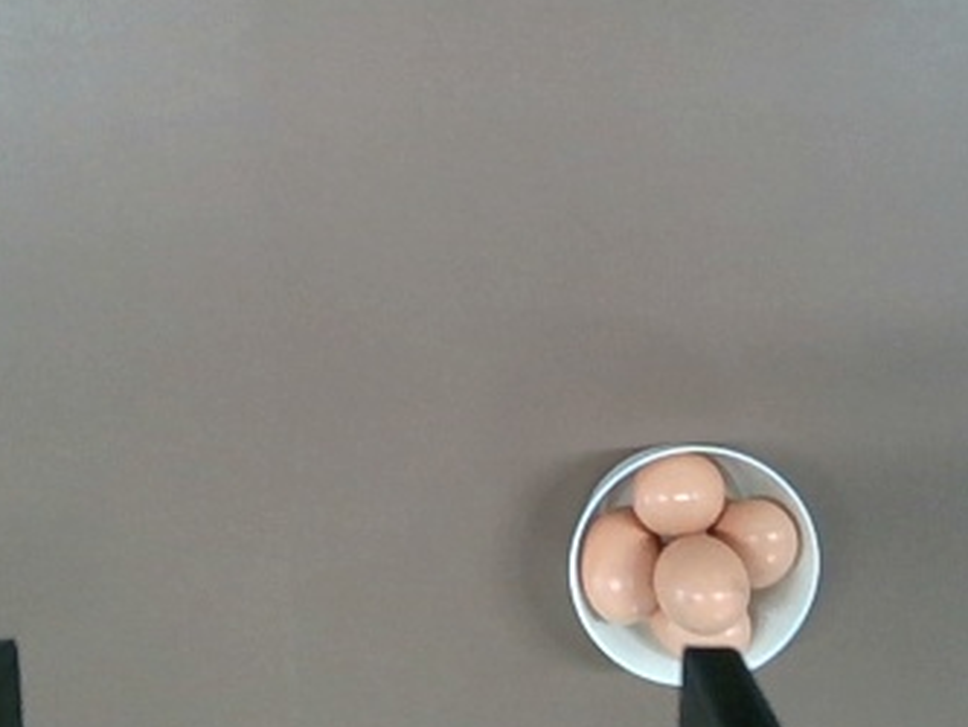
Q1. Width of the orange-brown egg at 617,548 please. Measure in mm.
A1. 34mm.

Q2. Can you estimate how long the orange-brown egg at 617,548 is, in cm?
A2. 5.1cm.

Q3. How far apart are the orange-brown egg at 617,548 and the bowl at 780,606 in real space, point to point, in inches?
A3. 3.4in.

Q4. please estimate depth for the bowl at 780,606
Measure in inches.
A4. 21.2in.

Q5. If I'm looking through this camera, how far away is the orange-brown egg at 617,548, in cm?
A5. 52.8cm.

